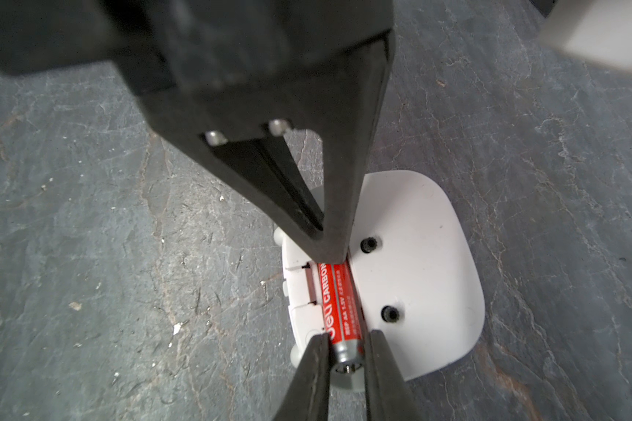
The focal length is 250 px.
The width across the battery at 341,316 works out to 15 mm.
